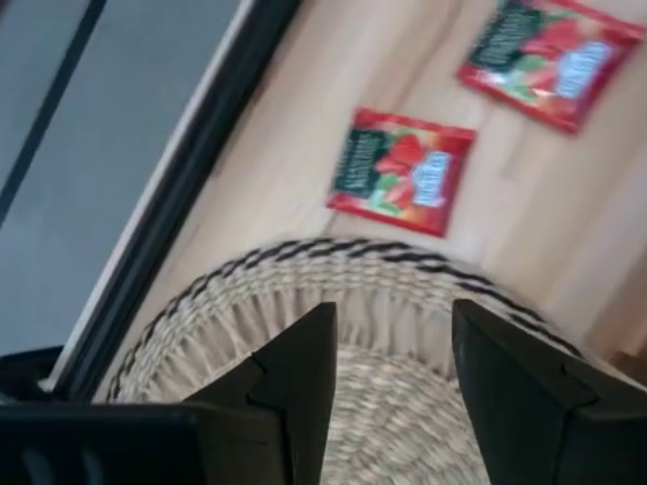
camera depth of the surface at x=20, y=305 (m)	1.654
farther from camera (the surface at x=227, y=70 vs the surface at x=178, y=76)	surface at x=178, y=76
camera depth of the surface at x=585, y=406 (m)	0.056
lens-to-surface at x=239, y=376 distance (m)	0.068
the surface at x=326, y=418 vs the surface at x=530, y=317 farther	surface at x=530, y=317
